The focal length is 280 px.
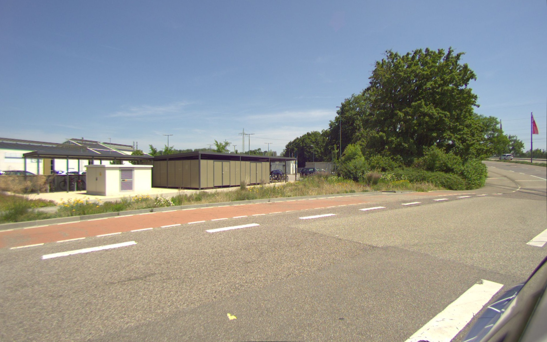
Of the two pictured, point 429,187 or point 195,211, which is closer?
point 195,211

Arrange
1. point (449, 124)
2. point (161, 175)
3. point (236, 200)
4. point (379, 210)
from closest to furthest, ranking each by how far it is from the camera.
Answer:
point (379, 210)
point (236, 200)
point (161, 175)
point (449, 124)

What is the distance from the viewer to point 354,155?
28052mm

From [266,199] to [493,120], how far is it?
43871 millimetres

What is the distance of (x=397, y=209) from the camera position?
10109mm

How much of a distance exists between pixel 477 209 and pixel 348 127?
41.2 meters

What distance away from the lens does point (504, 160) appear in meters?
75.9

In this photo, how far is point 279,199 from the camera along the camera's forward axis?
42.3ft

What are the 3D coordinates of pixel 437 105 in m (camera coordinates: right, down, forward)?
(16.28, -5.86, 27.50)

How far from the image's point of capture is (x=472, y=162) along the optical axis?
25411 mm

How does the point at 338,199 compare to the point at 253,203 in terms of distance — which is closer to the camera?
the point at 253,203

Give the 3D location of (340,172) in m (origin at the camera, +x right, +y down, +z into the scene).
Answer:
(6.62, 0.46, 26.68)

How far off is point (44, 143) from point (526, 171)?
111 metres

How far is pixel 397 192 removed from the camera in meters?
18.6

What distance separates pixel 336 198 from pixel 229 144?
35.3 metres

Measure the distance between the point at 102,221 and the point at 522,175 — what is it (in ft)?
176

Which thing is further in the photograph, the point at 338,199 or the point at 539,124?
the point at 539,124

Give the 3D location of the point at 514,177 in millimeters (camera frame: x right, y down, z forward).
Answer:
(34578, 1293, 39939)

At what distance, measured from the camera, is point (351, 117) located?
52820mm

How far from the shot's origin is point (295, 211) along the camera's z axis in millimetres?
9506

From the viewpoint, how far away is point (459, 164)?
80.7 ft

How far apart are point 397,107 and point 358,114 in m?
25.4

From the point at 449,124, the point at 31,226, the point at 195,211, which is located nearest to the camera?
the point at 31,226
